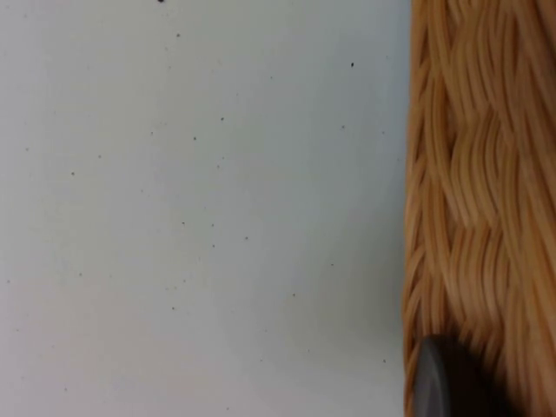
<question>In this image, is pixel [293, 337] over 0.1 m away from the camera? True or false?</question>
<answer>True.</answer>
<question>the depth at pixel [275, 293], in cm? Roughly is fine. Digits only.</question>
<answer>22</answer>
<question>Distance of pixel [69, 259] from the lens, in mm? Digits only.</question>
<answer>182</answer>
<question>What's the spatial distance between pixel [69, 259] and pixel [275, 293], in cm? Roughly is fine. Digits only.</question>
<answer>8</answer>
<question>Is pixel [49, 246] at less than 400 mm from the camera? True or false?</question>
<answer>True.</answer>
